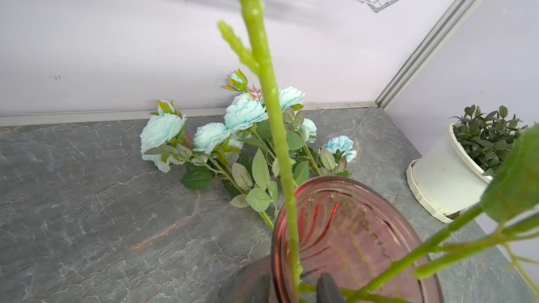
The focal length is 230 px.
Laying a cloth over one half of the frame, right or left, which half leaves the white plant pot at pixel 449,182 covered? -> right
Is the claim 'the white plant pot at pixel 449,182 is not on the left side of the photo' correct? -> yes
